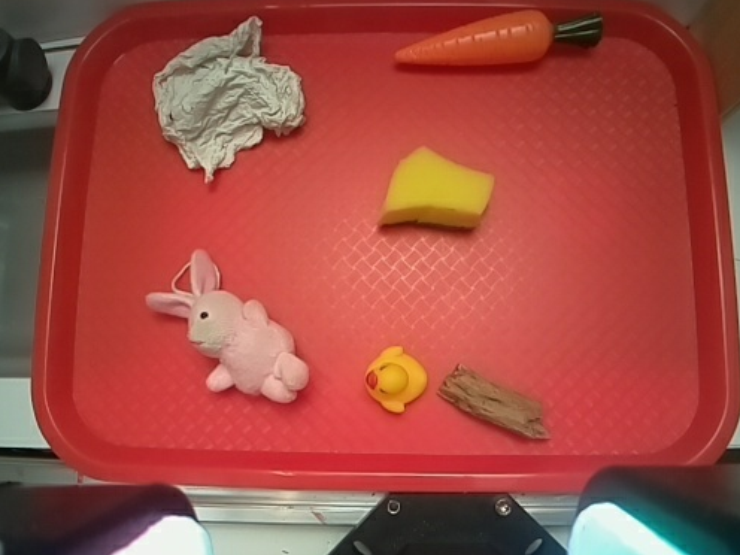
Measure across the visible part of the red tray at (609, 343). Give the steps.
True size ≈ 43.3 cm
Edges: (45, 242), (730, 242)
Size in pixels = 730 − 45 = 685 px
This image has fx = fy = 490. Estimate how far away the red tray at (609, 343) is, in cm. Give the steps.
Depth = focal length × true size ÷ size in pixels = 490 × 43.3 ÷ 685 = 31.0 cm
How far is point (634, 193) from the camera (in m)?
0.312
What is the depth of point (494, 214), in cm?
31.1
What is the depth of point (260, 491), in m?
0.301
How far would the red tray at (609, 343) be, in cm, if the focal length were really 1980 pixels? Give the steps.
Depth = focal length × true size ÷ size in pixels = 1980 × 43.3 ÷ 685 = 125.2 cm
